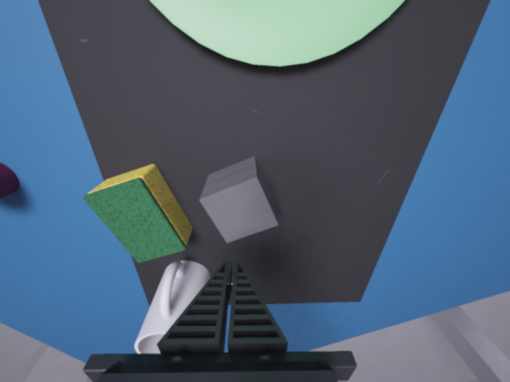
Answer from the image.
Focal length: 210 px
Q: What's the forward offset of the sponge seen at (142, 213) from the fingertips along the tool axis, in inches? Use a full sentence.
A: The along-axis distance from the fingertips to the sponge seen at (142, 213) works out to 3.0 inches.
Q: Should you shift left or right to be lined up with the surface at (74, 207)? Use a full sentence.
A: Relative to my fingers, the surface at (74, 207) is on my left.
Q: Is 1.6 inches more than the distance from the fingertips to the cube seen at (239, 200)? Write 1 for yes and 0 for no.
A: 0
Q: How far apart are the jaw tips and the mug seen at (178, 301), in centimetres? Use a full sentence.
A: The gap between the jaw tips and the mug seen at (178, 301) is about 14.7 centimetres.
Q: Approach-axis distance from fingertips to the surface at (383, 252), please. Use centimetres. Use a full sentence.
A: The approach-axis offset between the TCP and the surface at (383, 252) is 11.9 centimetres.
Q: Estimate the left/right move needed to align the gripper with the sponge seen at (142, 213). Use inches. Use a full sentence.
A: I need to move sideways to line up with the sponge seen at (142, 213), and the move is 3.7 inches to the left.
